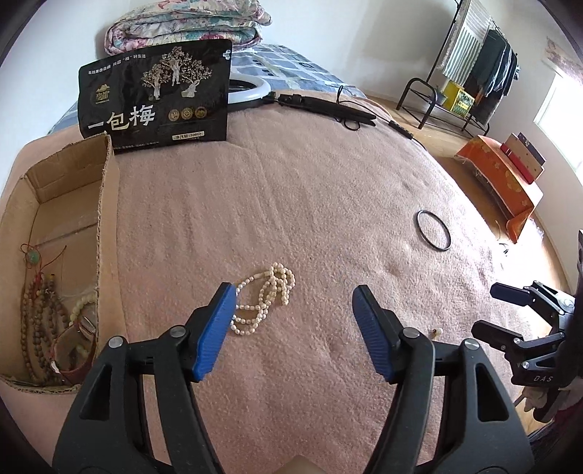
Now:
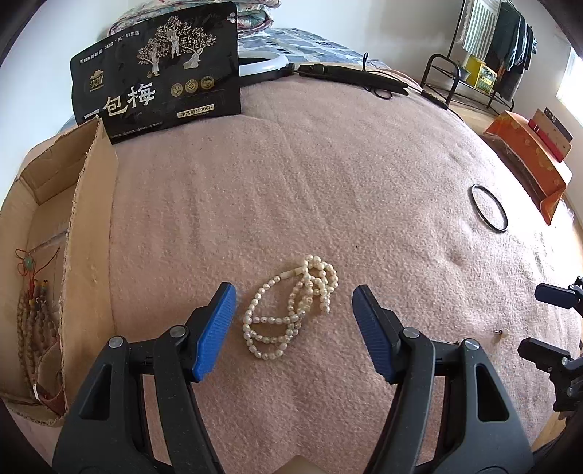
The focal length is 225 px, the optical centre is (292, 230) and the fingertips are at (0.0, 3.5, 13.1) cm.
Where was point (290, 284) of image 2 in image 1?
[260, 283]
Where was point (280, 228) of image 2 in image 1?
[254, 242]
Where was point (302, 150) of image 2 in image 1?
[274, 180]
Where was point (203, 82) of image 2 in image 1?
[197, 112]
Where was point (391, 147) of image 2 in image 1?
[349, 178]
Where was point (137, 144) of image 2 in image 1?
[135, 159]
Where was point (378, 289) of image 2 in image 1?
[325, 289]
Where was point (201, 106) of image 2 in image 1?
[193, 132]
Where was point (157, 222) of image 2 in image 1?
[159, 232]
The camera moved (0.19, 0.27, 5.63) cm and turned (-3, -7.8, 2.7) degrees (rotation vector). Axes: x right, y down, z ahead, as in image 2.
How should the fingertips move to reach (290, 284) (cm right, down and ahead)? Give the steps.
In image 1: (260, 283)
Lens distortion: small
Without the rotation = (260, 283) rotated by (3, 7.8, -2.7) degrees = (293, 271)
Disparity in y = 271 − 284 = -13 px
Pixels from centre = 271 − 230 = 41 px
Depth = (focal length × move down − pixels from centre × move ahead) ÷ disparity = (225 × 0.27 − 41 × 5.63) ÷ (-13) = (60.75 − 230.83) ÷ (-13) = -170.08 ÷ (-13) = 13.1 cm
Right of the camera = (x − centre x) × depth ÷ focal length = (290 − 292) × 13.1 ÷ 225 = -0.1 cm
Down from the camera = (y − centre y) × depth ÷ focal length = (284 − 230) × 13.1 ÷ 225 = 3.1 cm
Offset = (right, down, depth) − fingertips = (-0.1, 3.1, 13.1) − (0.0, 3.5, 13.1) = (-0.1, -0.4, 0.0) cm
Would closing now pinch that exact spot? yes
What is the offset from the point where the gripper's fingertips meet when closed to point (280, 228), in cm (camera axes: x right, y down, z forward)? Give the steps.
In image 1: (254, 242)
Lens distortion: small
Without the rotation = (254, 242) rotated by (3, 7.8, -2.7) degrees = (285, 231)
Disparity in x = 285 − 280 = 5 px, too small to triangulate
Depth by eye ≈ 15.7 cm
Right of the camera = (x − centre x) × depth ÷ focal length = (280 − 292) × 15.7 ÷ 225 = -0.8 cm
Down from the camera = (y − centre y) × depth ÷ focal length = (228 − 230) × 15.7 ÷ 225 = -0.1 cm
Offset = (right, down, depth) − fingertips = (-0.8, -0.1, 15.7) − (0.0, 3.5, 13.1) = (-0.8, -3.6, 2.6) cm
Would closing now pinch that exact spot? no
